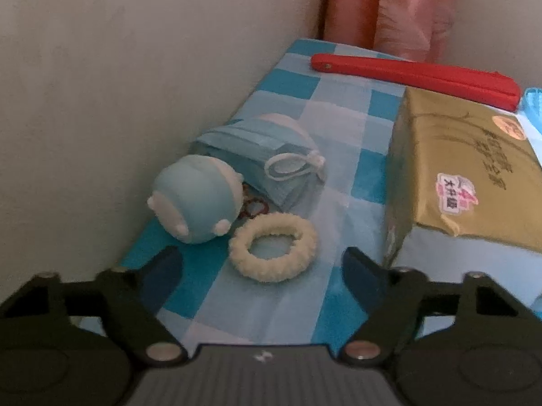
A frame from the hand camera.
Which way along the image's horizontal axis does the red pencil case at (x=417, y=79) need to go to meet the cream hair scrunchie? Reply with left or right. left
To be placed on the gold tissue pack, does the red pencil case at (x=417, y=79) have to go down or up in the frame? down
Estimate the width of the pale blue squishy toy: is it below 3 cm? no
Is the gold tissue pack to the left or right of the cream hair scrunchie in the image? right
